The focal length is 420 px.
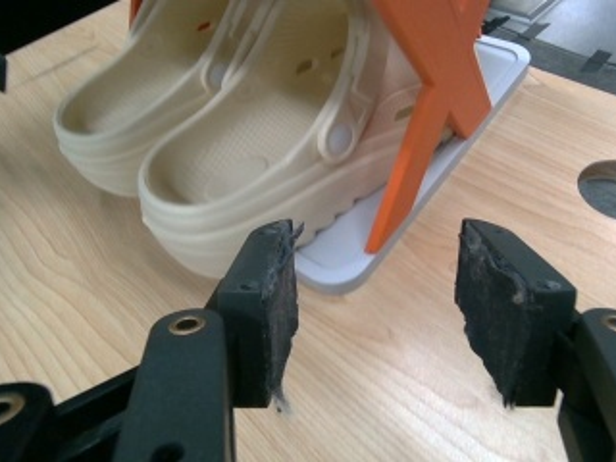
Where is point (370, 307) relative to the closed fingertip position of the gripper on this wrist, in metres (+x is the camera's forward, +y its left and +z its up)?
(0.112, -0.015, -0.034)

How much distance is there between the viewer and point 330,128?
7.93 inches

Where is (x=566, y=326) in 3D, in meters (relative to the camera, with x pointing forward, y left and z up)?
(0.070, -0.046, -0.017)

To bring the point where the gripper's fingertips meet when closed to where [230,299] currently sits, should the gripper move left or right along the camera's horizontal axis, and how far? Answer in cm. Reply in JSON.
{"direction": "left", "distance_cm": 3.2}

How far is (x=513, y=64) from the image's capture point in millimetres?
307

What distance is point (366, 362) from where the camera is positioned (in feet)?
0.676

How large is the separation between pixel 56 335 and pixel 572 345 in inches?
10.41

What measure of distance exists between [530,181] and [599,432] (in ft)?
0.729

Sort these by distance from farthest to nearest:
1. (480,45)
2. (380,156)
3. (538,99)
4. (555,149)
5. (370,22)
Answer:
1. (480,45)
2. (538,99)
3. (555,149)
4. (380,156)
5. (370,22)

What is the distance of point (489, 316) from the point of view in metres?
0.085

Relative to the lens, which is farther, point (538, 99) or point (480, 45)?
point (480, 45)

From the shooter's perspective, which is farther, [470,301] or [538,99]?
[538,99]

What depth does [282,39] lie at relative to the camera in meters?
0.257

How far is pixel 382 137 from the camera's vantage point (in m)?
0.229

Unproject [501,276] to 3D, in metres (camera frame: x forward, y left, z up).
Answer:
(0.079, -0.038, -0.009)

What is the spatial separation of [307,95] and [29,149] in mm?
248

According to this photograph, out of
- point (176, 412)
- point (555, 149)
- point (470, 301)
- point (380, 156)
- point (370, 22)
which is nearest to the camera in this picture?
point (176, 412)

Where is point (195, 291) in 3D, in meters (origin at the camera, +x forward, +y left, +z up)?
(0.250, 0.065, -0.035)

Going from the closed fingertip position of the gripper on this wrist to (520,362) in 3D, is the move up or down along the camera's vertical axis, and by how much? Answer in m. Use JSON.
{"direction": "down", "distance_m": 0.018}

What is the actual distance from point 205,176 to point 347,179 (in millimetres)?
81

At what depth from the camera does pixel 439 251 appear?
9.25 inches

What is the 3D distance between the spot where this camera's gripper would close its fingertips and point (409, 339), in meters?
0.114

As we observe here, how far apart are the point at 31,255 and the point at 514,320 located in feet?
1.012

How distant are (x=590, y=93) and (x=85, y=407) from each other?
35.2 centimetres

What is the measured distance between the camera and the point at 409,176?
0.694 ft

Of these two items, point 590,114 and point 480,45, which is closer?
point 590,114

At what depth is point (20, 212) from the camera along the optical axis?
12.51 inches
